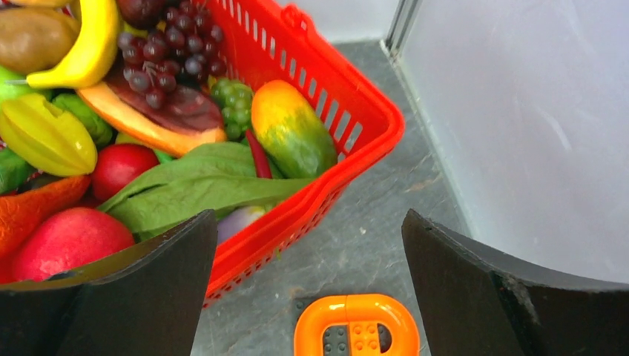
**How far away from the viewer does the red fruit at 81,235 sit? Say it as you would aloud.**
Twenty-four centimetres

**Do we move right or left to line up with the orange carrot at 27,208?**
Left

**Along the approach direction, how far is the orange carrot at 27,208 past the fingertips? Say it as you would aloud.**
Five centimetres

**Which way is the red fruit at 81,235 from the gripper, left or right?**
Left

